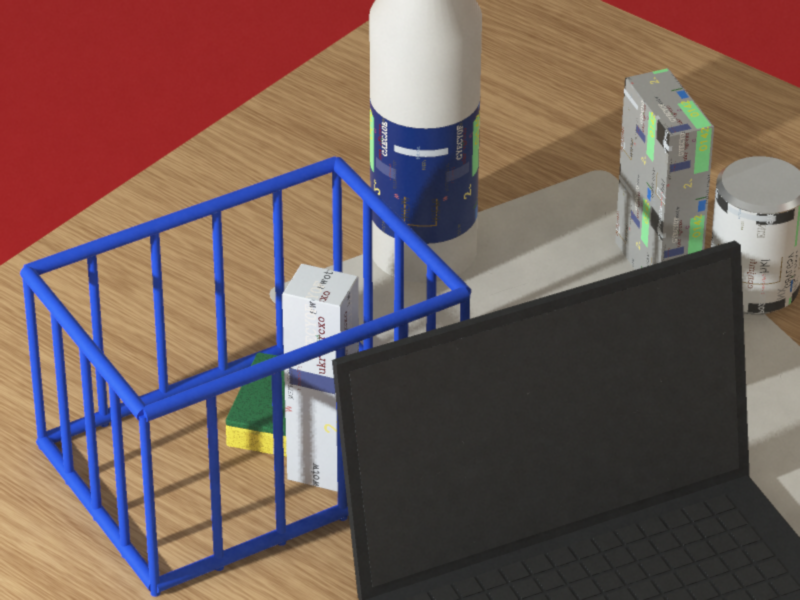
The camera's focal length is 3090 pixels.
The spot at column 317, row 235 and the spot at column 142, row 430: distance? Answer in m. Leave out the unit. 0.5
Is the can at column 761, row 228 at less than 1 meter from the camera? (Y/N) N
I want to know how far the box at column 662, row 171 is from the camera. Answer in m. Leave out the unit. 2.4
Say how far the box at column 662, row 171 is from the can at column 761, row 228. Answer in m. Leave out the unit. 0.1
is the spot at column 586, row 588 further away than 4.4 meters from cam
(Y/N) N
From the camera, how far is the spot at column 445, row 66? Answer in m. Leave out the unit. 2.4
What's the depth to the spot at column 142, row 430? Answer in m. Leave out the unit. 2.1
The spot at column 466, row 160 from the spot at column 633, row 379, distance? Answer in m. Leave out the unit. 0.3
